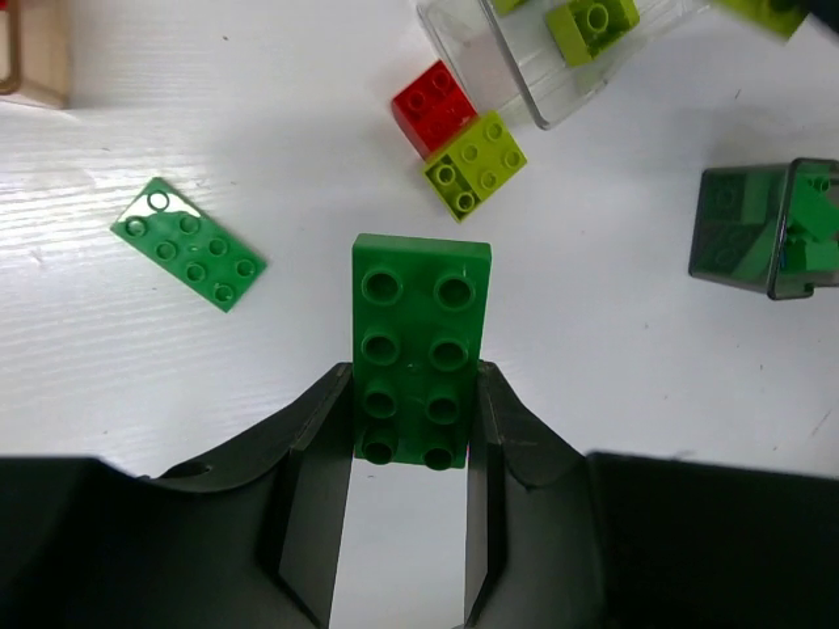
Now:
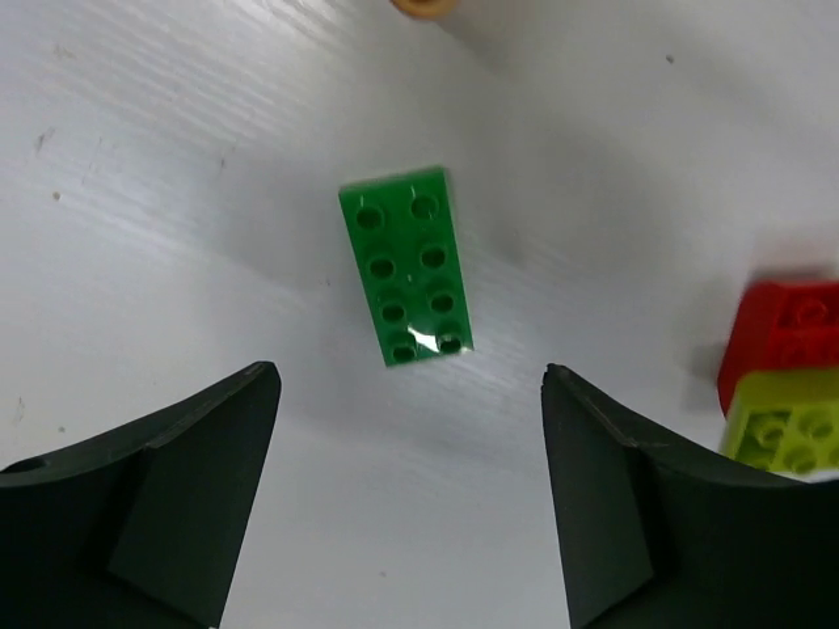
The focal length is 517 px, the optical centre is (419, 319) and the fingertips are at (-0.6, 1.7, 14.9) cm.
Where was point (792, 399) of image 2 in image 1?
[441, 147]
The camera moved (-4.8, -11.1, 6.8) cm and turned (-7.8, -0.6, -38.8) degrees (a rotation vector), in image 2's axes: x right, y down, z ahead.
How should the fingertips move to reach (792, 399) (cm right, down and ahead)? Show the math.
Same point in image 1: (441, 147)
Lens distortion: small
With the camera's turn undone = (441, 147) rotated by (7.8, 0.6, 38.8) degrees = (579, 127)
Disparity in y = 127 - 399 = -272 px
Pixels from centre = 127 - 319 = -192 px
Depth = (focal length * move down - pixels from centre * move ahead) / disparity = (517 * (-11.1) - (-192) * 6.8) / (-272) = (-5738.7 - (-1305.6)) / (-272) = -4433.1 / (-272) = 16.3 cm
Right of the camera: about 11.9 cm
Down from the camera: about 2.6 cm
Offset = (right, down, depth) - fingertips = (11.9, 2.6, 16.3) - (-0.6, 1.7, 14.9) = (12.5, 0.9, 1.4) cm
Would closing now pinch that exact spot? no
